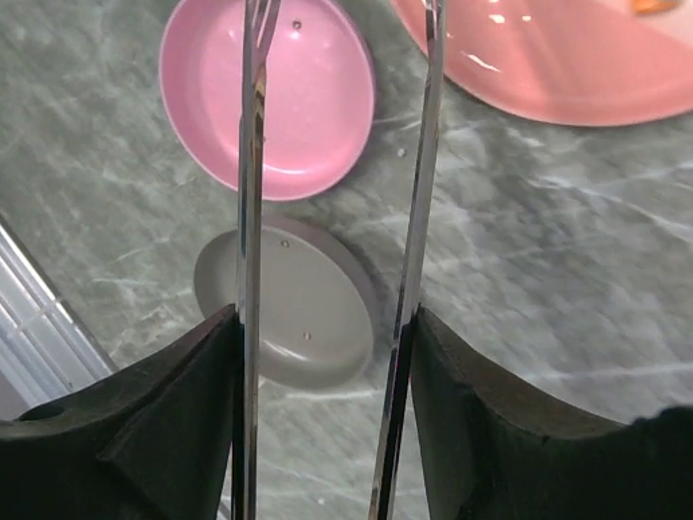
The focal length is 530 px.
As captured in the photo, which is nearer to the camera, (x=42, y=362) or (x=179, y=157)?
(x=179, y=157)

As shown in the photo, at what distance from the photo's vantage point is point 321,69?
0.266 meters

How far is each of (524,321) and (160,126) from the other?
238 millimetres

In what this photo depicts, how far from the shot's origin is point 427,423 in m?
0.110

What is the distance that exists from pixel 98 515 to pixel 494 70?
0.795 ft

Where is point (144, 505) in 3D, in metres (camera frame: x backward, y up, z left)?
(-0.076, -0.035, 0.029)

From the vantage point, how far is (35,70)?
12.59 inches

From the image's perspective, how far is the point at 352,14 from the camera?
0.264 meters

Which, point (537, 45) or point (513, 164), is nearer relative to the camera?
point (537, 45)

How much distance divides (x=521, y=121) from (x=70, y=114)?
26.6 cm

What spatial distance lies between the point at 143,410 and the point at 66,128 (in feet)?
1.007

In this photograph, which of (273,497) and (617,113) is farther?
(273,497)

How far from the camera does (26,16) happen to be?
31.0 centimetres

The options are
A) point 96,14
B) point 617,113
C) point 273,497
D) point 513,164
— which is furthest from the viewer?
point 273,497

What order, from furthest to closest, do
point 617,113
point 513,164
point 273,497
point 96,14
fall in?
point 273,497 > point 96,14 > point 513,164 > point 617,113

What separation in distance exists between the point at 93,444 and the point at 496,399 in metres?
0.056

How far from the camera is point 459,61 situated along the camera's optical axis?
0.818ft

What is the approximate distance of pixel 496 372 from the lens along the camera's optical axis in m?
0.096

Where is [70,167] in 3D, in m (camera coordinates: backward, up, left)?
(-0.335, 0.059, 0.177)

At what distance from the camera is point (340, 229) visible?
0.303 meters

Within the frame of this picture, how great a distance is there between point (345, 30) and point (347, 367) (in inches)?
7.34

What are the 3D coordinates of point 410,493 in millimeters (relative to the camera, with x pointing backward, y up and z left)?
(-349, -154, -42)

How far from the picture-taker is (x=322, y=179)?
0.277 metres
